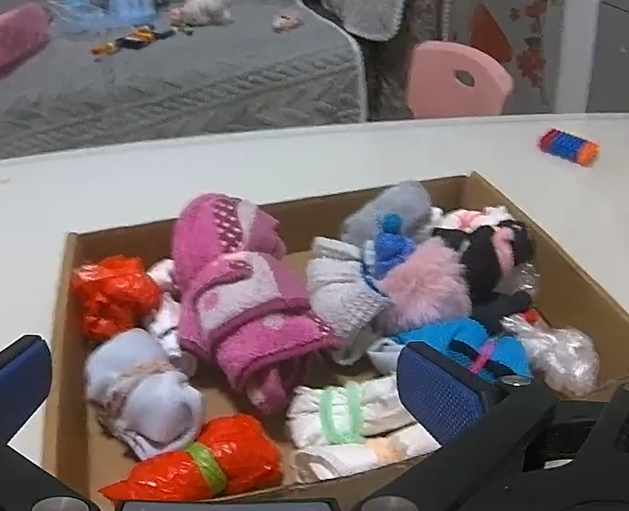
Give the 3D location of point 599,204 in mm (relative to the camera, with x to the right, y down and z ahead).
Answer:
(286, -45, 504)

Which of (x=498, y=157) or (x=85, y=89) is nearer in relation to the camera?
(x=498, y=157)

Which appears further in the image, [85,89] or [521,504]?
[85,89]

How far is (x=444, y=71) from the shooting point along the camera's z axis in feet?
3.199

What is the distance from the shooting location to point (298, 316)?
298 mm

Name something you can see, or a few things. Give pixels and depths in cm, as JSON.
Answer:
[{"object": "shallow cardboard box", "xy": [609, 309], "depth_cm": 30.8}, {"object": "pink towel roll", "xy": [237, 294], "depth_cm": 29.7}]

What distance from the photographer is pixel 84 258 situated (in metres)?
0.375

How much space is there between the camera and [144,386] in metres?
0.259

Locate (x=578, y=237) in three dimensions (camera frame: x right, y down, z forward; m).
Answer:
(0.235, -0.013, 0.457)

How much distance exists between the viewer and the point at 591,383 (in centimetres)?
29.2

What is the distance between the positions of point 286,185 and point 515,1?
1.264 m

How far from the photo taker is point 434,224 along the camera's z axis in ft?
1.402

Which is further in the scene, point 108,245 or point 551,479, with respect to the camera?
point 108,245

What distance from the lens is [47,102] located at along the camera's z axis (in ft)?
3.591

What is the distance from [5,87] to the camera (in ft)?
3.601

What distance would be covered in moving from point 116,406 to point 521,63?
5.237 feet

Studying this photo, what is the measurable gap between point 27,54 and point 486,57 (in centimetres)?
103.9

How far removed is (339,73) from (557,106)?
2.746 ft
